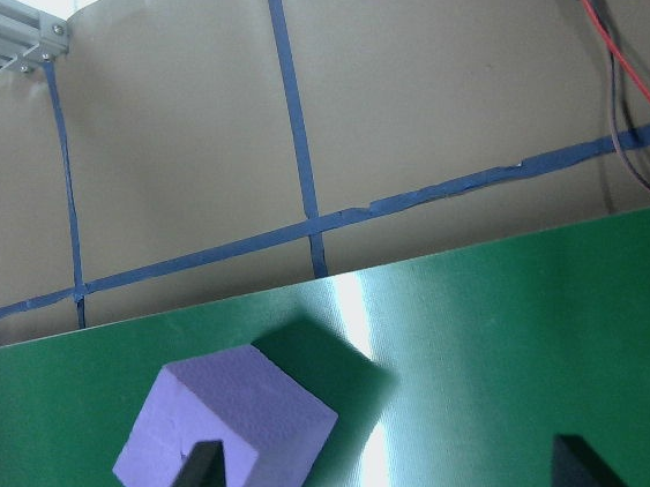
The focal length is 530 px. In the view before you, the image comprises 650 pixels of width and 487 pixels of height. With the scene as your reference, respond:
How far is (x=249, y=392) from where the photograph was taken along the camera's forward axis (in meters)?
0.24

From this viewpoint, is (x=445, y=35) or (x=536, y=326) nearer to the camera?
(x=536, y=326)

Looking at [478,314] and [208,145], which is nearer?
[478,314]

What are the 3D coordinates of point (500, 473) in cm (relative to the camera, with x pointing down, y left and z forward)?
(9.3, -7.0, 20.9)

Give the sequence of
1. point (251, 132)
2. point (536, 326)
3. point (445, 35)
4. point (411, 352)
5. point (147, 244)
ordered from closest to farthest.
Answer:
point (536, 326) → point (411, 352) → point (445, 35) → point (251, 132) → point (147, 244)

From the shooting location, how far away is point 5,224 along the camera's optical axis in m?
0.54

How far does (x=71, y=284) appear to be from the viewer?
0.48 m

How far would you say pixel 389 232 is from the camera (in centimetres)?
31.7

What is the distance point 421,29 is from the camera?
0.31 meters

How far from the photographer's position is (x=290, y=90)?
1.183ft

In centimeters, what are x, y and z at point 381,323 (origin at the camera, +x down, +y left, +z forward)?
(3.7, -2.6, 24.2)

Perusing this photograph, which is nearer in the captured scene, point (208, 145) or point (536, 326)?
point (536, 326)

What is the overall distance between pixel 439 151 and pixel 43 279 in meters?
0.39

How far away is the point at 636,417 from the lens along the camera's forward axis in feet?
0.61

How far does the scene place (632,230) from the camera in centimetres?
19.0

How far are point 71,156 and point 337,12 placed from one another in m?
0.28

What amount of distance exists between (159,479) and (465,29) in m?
0.28

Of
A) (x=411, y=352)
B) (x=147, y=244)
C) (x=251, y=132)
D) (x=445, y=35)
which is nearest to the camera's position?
(x=411, y=352)

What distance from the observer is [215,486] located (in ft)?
0.45

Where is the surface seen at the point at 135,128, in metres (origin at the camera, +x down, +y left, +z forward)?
(-0.093, 0.153, 0.441)

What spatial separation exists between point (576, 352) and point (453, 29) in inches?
7.67

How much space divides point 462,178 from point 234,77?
0.613 feet

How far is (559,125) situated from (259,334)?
0.618 ft
